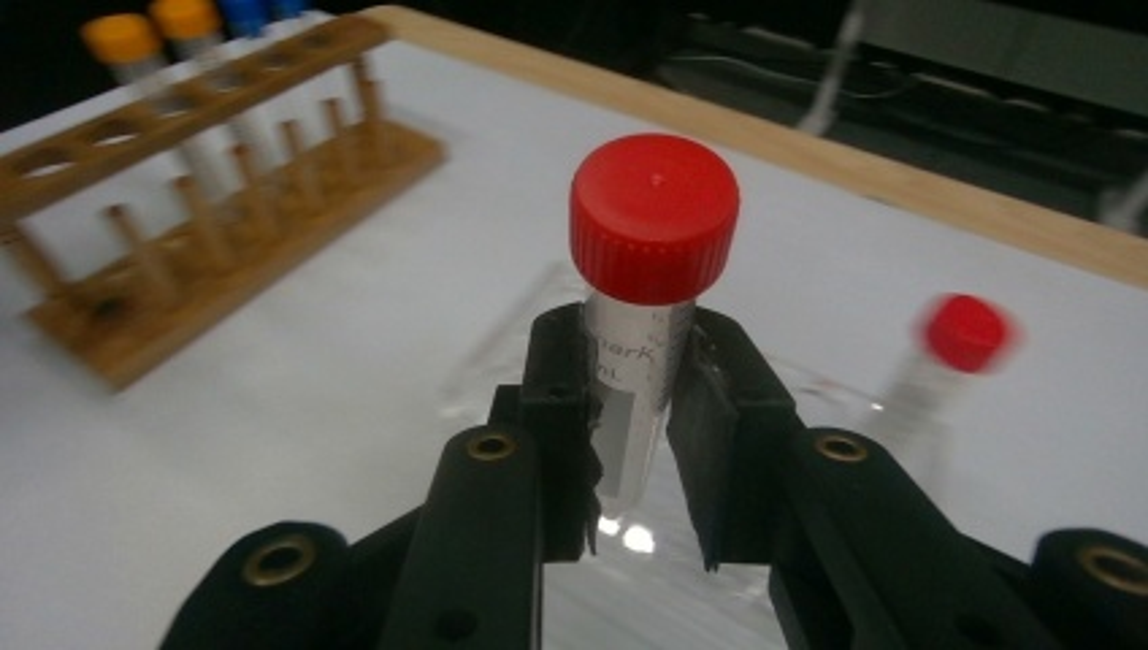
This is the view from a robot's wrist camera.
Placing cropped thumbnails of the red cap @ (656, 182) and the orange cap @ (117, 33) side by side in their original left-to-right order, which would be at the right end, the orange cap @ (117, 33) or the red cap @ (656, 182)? the red cap
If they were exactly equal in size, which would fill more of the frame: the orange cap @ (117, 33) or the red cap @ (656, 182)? the red cap
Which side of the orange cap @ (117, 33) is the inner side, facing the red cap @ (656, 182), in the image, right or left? right
